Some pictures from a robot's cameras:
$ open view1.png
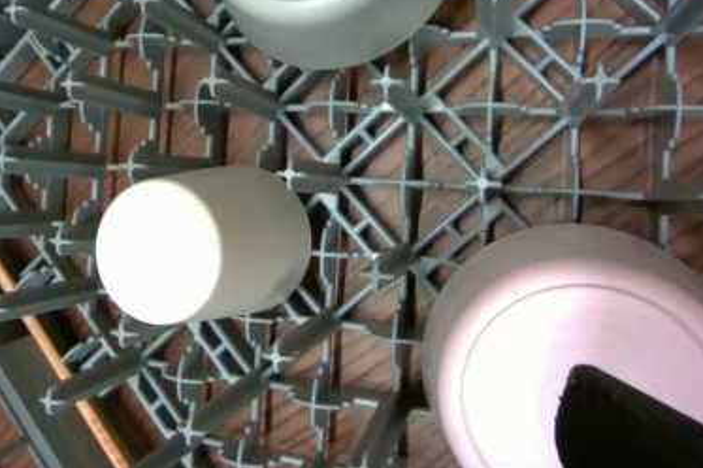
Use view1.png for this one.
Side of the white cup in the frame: left.
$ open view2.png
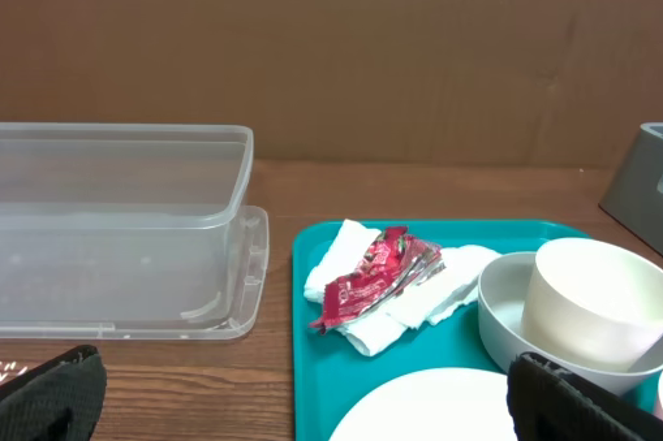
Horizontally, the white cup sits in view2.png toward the right.
